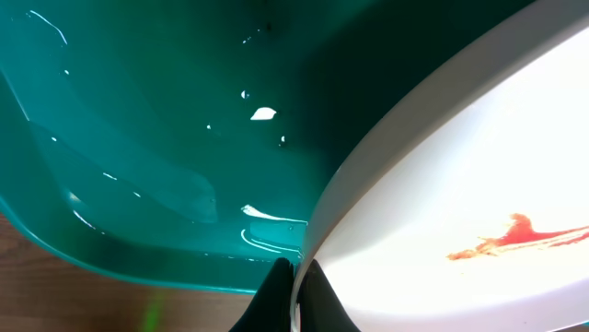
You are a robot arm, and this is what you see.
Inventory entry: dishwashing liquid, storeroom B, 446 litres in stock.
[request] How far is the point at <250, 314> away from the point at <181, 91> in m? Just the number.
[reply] 0.069
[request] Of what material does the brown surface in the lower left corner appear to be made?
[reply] Wood or wood-effect laminate
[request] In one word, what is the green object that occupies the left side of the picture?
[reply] Tray
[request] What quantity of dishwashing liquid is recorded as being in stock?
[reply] The recorded stock of dishwashing liquid is 446 litres.
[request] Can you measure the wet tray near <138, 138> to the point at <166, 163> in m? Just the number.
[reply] 0.014
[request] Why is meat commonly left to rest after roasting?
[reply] Resting allows the meat to retain more of its juices when it is carved.
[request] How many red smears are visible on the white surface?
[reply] There is one red smear on the white surface.
